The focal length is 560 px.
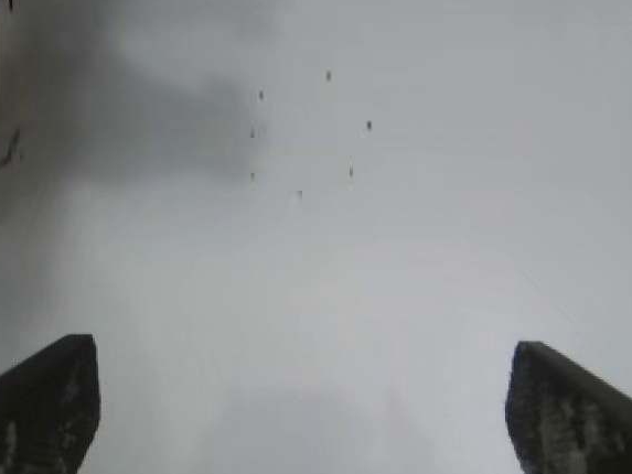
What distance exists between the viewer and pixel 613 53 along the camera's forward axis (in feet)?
1.222

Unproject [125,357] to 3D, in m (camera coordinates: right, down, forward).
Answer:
(-0.132, 0.083, 0.391)

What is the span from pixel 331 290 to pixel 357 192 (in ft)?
0.226

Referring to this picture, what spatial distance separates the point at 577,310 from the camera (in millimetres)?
378

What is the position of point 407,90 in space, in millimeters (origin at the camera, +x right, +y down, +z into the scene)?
(61, -97, 376)

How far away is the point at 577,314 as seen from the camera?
37.8 centimetres

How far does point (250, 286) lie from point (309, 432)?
4.21 inches

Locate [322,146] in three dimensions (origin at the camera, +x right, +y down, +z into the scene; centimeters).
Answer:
(0.4, -6.1, 38.0)

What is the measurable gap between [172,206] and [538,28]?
0.885 ft

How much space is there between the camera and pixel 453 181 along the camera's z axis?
0.377 meters

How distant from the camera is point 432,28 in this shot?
37.4 cm

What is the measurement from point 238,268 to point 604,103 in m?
0.264

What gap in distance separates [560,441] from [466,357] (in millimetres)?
287

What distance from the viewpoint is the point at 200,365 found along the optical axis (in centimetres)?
38.8

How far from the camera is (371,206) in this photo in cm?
38.0

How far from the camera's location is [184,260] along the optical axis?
0.387 meters

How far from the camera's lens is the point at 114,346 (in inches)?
15.39

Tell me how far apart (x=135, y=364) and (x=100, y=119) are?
0.170 meters
